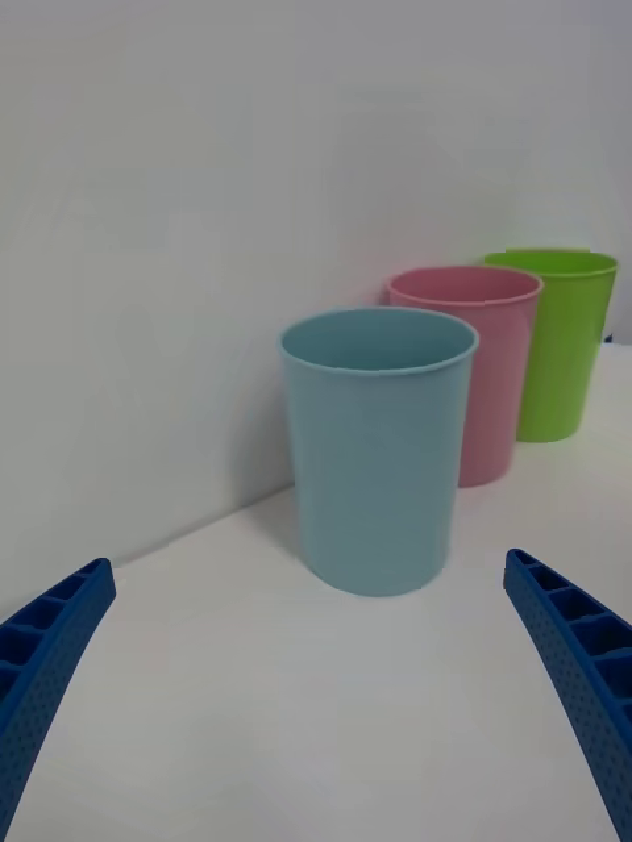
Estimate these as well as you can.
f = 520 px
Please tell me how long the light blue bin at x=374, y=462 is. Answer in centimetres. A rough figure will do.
27 centimetres

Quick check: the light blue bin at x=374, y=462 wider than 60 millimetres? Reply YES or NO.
YES

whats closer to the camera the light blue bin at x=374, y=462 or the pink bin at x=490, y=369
the light blue bin

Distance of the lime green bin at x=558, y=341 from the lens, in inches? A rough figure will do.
24 inches

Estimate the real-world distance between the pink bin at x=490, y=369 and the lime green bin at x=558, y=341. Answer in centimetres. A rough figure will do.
14 centimetres

